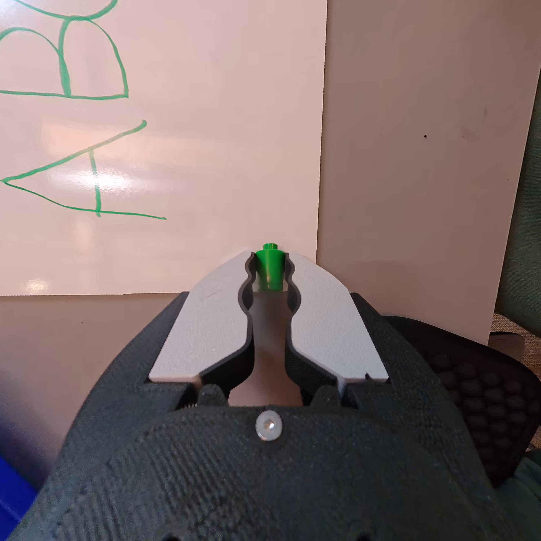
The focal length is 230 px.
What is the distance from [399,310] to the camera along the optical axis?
0.17 metres

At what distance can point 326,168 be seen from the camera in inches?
5.78

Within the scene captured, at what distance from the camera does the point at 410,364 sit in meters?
0.07

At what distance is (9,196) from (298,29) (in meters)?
0.19

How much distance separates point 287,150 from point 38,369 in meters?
0.21

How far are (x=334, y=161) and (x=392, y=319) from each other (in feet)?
0.38

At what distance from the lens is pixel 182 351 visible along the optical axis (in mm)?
70

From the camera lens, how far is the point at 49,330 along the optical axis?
0.14 meters

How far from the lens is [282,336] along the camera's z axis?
0.16m

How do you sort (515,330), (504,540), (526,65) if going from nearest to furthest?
(504,540) < (526,65) < (515,330)

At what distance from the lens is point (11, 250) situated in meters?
0.13

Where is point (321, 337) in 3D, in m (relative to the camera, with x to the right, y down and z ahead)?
(0.017, 0.022, 0.075)

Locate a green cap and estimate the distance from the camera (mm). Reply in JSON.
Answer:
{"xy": [270, 270], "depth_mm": 128}

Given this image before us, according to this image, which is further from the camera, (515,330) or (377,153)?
(515,330)

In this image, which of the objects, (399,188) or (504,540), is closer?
(504,540)

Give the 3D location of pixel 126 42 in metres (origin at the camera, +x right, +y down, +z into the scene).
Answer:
(-0.078, -0.124, 0.123)

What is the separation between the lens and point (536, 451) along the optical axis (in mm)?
203

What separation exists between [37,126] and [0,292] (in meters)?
0.10
